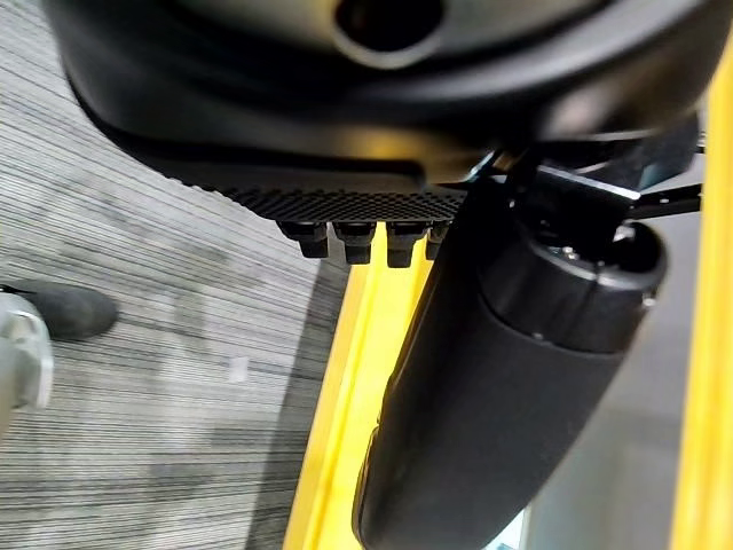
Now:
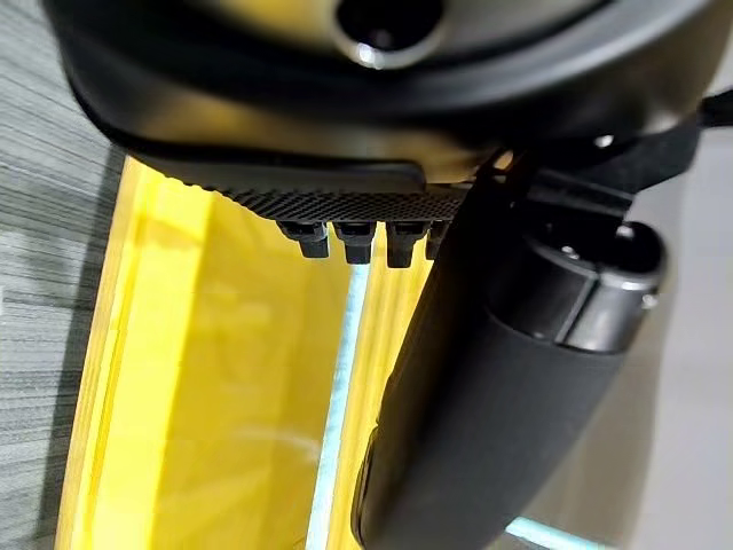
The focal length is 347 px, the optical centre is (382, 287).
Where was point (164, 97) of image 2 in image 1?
on the gripper
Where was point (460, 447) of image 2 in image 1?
on the gripper
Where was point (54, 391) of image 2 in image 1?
[268, 448]
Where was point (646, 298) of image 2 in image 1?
on the gripper
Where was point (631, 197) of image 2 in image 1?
on the gripper
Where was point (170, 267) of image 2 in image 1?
[380, 346]
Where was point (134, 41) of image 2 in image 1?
on the gripper
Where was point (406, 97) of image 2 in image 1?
on the gripper
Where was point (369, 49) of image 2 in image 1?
moved
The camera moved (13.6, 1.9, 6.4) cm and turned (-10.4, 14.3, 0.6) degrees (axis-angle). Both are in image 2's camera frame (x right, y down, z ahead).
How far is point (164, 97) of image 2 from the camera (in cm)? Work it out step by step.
Same point in image 1: it moves with the camera, so can't triangulate
Depth ≈ 4.7 cm
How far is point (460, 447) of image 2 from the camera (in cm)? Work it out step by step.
Same point in image 1: it moves with the camera, so can't triangulate
Depth ≈ 7.4 cm
